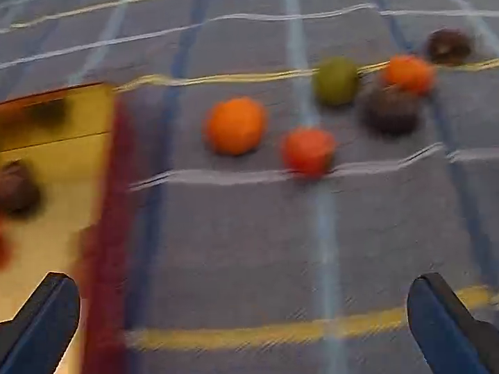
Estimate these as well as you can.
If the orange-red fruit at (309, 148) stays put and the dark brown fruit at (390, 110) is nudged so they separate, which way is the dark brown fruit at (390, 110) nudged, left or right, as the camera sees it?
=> Right
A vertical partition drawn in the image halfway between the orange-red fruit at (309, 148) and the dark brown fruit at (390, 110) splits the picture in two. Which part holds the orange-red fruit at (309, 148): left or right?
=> Left
